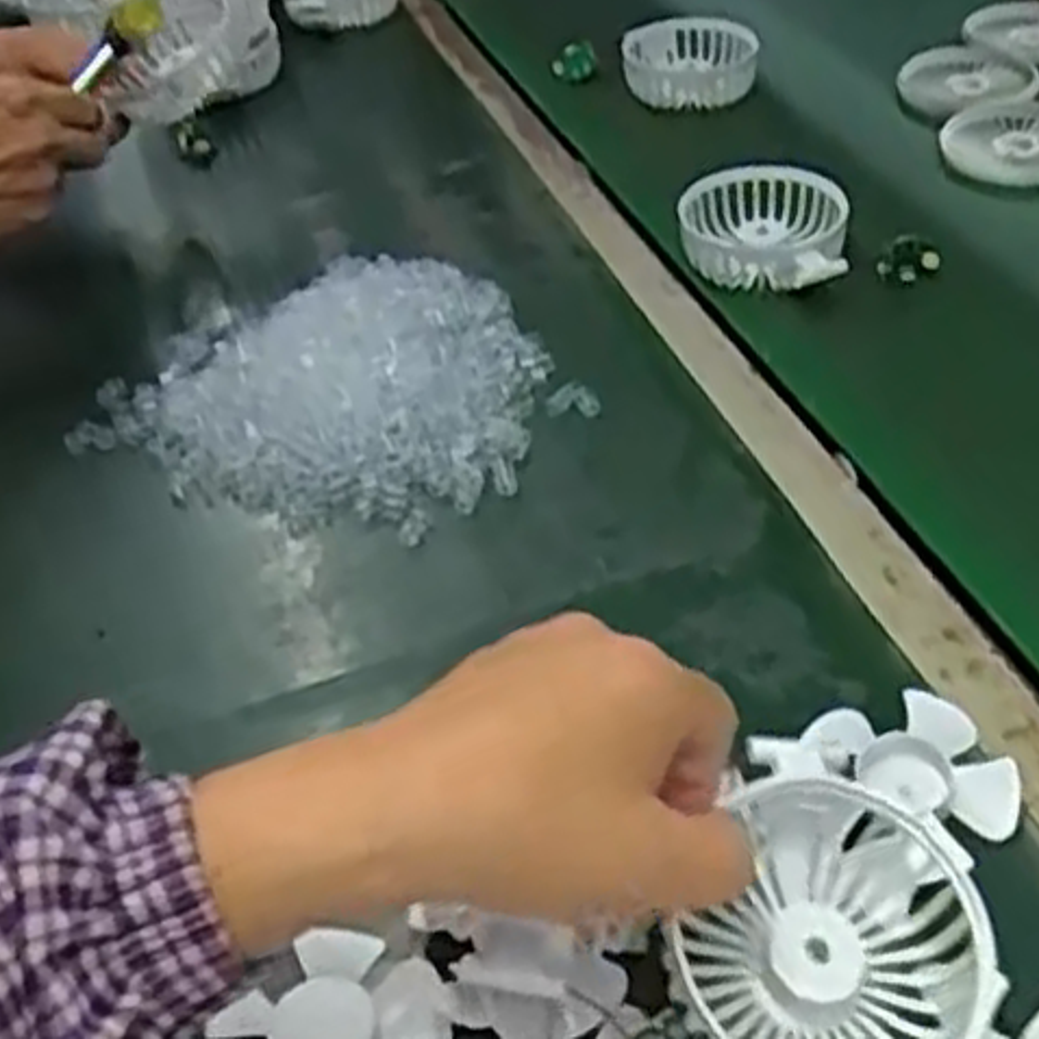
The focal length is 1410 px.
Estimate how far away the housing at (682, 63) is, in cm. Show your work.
Edges: (621, 63), (757, 63)
Real size ≈ 9.6 cm
Size in pixels = 757 - 621 = 136 px
Depth = focal length * real size / size in pixels = 1410 * 9.6 / 136 = 99.5 cm
